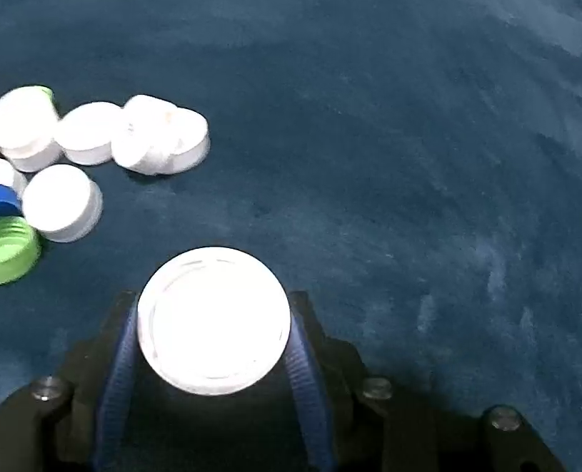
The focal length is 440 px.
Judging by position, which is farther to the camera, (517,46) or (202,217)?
(517,46)

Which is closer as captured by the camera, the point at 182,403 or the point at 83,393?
the point at 83,393

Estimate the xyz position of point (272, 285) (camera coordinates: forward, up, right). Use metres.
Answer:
(0.119, -0.013, -0.005)

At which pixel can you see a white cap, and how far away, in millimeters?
(214, 321), 114 millimeters

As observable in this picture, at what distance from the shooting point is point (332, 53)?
21.7 cm

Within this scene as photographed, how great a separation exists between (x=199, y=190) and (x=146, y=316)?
2.68 inches

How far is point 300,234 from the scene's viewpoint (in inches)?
6.17

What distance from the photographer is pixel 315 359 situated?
0.10m

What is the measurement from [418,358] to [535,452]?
69 millimetres

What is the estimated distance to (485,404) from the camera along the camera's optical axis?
0.13 meters

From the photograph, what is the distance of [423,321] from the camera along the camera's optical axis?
5.56 inches

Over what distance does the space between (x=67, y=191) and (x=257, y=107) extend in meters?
0.09

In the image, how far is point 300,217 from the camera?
16.1 cm

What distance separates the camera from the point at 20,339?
0.418ft

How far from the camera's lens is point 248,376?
0.11m

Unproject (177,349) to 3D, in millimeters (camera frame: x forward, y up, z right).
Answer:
(110, -30, -29)

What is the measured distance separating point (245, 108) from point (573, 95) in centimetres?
18.8

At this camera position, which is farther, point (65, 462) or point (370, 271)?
point (370, 271)
